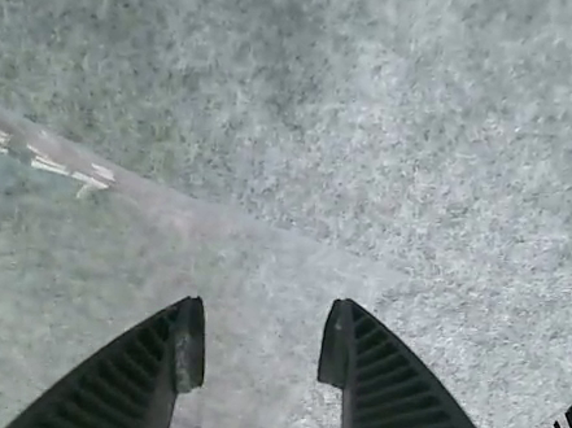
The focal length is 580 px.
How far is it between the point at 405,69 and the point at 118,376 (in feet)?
0.32

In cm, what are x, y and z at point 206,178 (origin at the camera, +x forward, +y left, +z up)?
(16.1, 2.2, 1.0)

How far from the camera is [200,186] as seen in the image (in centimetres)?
16.2

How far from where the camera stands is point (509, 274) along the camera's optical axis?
18.1cm

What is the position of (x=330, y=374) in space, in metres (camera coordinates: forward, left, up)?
(0.125, -0.009, -0.034)

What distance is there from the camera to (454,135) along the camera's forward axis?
0.512 ft

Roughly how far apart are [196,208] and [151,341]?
58 millimetres

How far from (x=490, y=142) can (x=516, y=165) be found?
0.01m

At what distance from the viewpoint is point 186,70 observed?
0.472 ft

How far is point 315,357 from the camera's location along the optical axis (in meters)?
0.20

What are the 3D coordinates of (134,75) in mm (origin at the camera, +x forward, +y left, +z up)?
(144, 38, 34)

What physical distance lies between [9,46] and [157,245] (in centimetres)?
6.7

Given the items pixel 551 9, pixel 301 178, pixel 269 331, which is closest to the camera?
pixel 551 9

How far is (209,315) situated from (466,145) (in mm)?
93

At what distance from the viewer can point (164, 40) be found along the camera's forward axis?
140 mm

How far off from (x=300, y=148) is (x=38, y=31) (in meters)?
0.07

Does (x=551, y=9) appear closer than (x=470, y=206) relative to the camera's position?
Yes

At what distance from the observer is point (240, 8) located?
137mm

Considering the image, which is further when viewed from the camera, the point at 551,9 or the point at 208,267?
the point at 208,267

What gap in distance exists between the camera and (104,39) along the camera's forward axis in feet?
0.46

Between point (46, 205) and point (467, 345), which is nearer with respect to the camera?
point (46, 205)

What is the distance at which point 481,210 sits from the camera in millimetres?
169

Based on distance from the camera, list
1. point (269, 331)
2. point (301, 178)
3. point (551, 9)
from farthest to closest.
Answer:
1. point (269, 331)
2. point (301, 178)
3. point (551, 9)
